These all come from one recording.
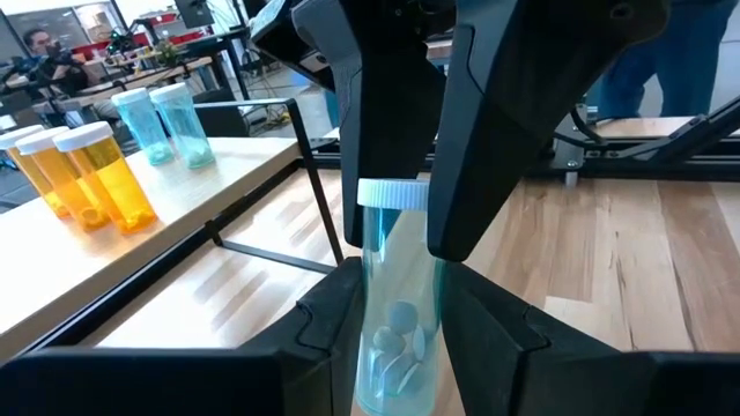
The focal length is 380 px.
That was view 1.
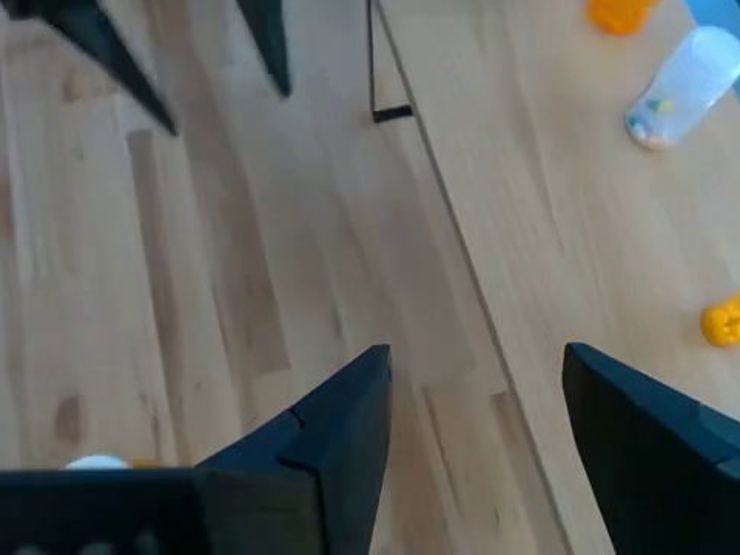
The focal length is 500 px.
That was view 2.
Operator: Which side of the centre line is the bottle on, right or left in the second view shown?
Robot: right
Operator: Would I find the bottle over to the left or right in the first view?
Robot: left
